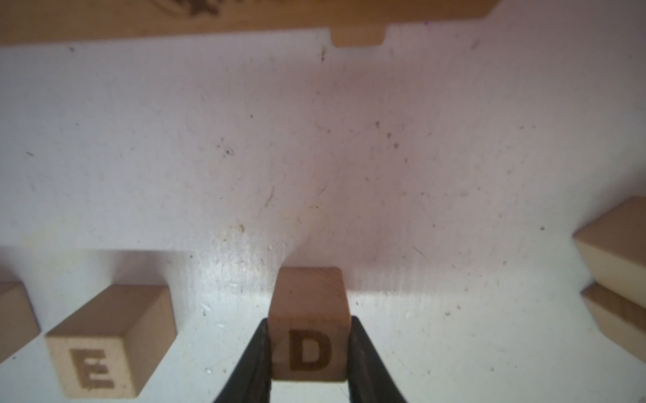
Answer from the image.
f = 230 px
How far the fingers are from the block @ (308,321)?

It measures 18 mm.

